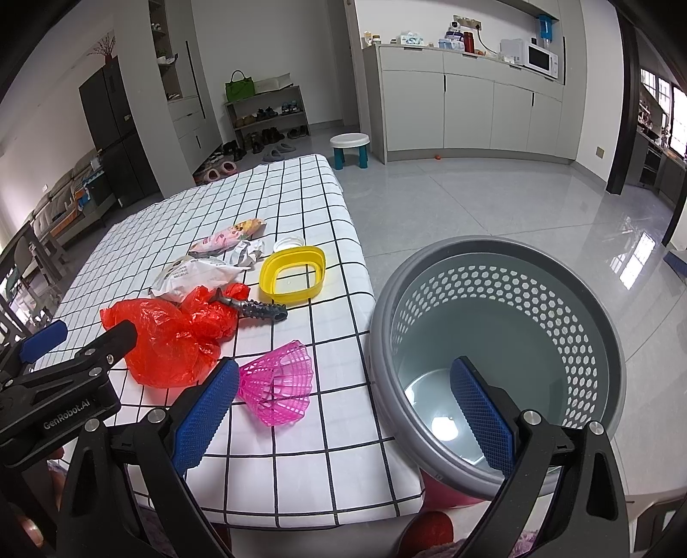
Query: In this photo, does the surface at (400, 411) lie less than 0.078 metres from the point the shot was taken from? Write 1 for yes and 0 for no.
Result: 0
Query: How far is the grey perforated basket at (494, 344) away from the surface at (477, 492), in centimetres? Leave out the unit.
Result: 25.1
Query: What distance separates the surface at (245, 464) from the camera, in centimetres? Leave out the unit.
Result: 15.4
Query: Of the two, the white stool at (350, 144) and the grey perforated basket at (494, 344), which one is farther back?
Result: white stool
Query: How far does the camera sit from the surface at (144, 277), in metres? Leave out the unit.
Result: 0.335
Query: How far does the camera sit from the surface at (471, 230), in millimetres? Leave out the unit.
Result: 1023
